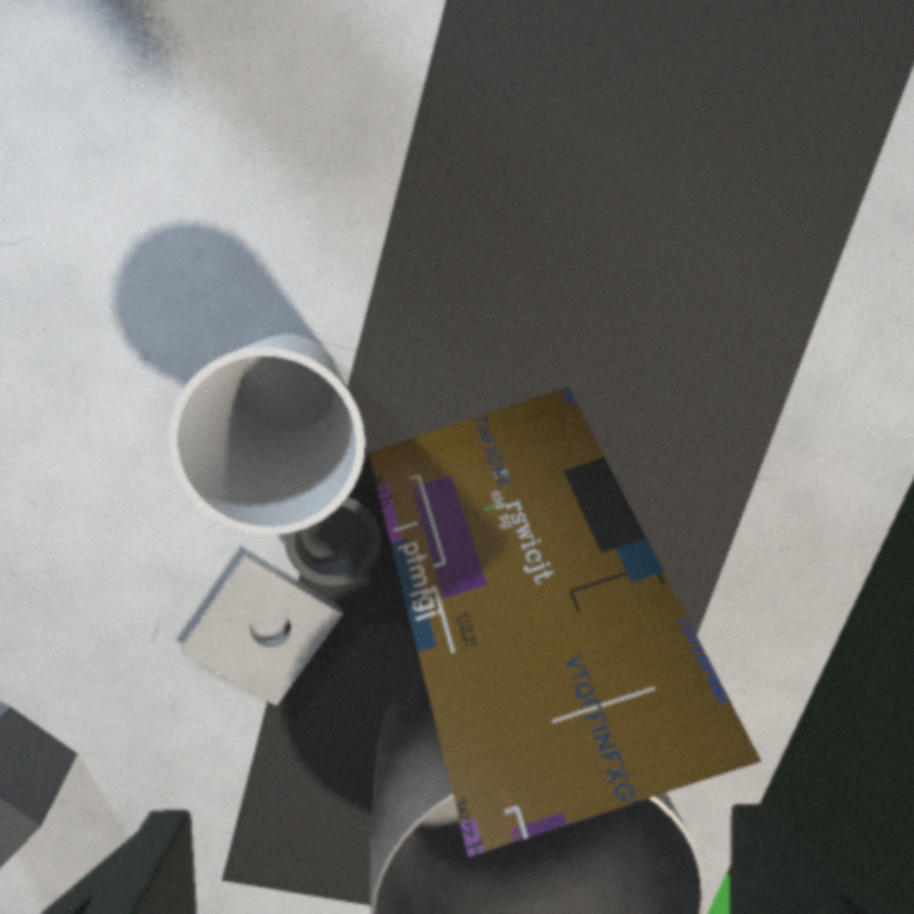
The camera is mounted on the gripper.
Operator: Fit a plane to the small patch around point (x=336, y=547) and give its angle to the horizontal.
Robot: 0 degrees
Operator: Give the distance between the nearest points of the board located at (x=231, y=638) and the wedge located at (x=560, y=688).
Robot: 40 mm
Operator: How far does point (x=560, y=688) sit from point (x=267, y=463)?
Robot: 158 mm
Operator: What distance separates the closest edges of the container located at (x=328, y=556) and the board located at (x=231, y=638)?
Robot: 13 mm
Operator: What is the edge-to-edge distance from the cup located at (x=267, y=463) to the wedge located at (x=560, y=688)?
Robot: 26 mm
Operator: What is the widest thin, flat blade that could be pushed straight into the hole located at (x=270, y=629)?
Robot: 21 mm
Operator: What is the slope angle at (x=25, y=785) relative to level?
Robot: 90 degrees
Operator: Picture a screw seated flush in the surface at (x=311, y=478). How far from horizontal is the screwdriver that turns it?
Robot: 6 degrees
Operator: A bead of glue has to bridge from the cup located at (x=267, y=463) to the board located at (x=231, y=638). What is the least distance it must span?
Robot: 62 mm
